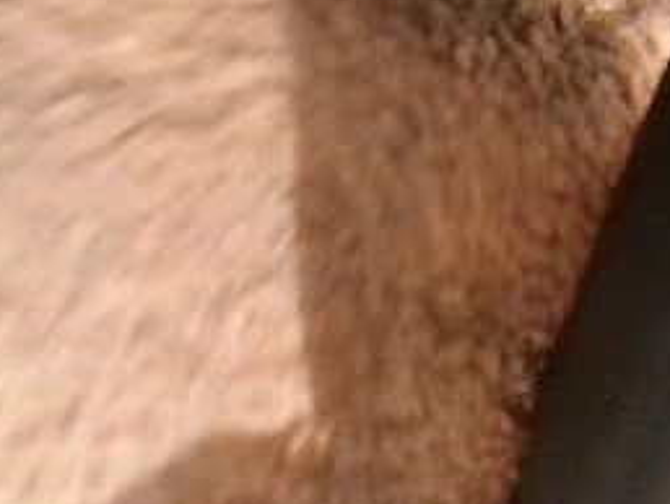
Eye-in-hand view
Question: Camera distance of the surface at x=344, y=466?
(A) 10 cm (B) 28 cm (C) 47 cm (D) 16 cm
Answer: A

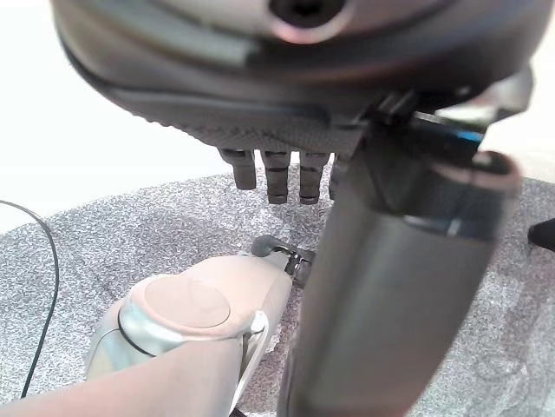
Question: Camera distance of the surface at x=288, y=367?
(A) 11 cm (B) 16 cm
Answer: A

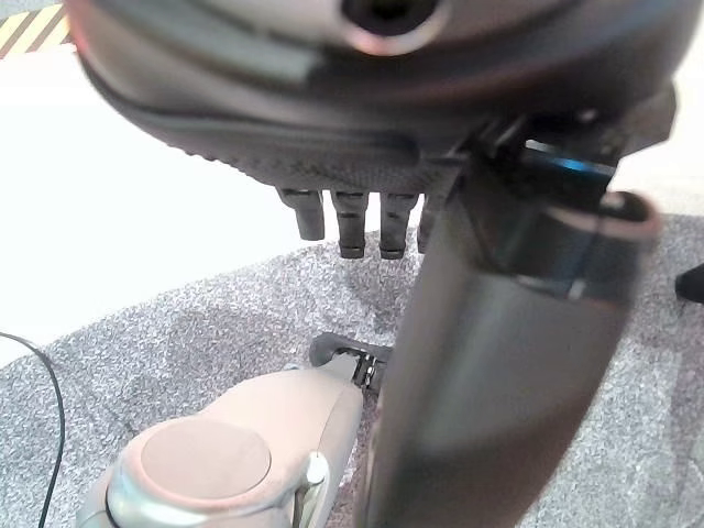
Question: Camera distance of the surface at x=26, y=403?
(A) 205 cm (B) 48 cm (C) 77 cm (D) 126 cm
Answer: B

